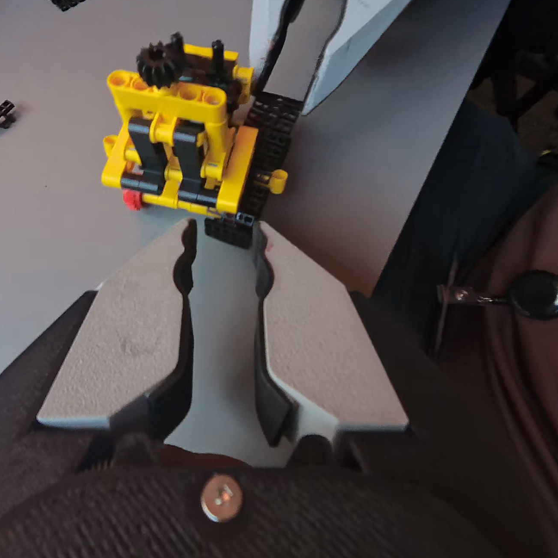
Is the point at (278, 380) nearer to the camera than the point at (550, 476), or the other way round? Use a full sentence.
Weighing the point at (550, 476) against the point at (278, 380) for camera distance, the nearer is the point at (278, 380).
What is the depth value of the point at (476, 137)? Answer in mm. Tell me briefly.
The camera depth at the point at (476, 137) is 386 millimeters.
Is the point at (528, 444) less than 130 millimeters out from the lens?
no
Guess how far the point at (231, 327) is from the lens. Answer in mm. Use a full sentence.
Along the camera's viewing axis, the point at (231, 327) is 156 millimeters out.
